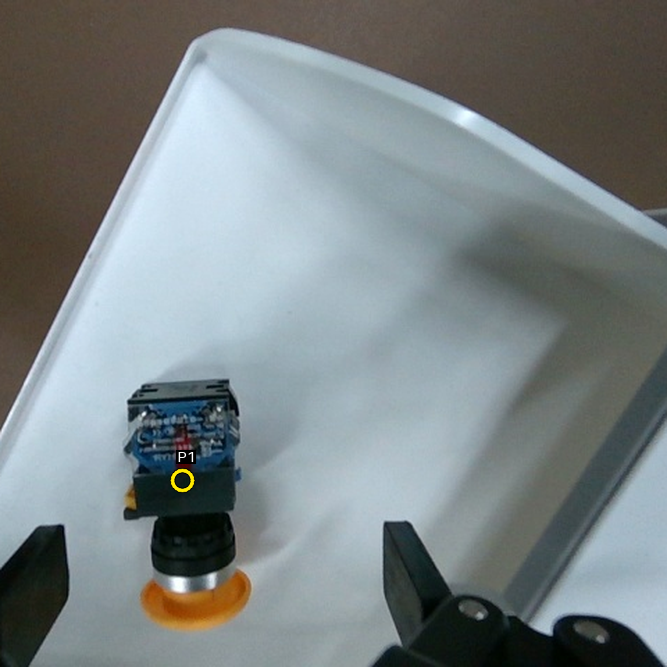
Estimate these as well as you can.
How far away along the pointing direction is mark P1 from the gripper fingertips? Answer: about 11 millimeters
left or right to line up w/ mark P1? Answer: left
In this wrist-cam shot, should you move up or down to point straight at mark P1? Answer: up
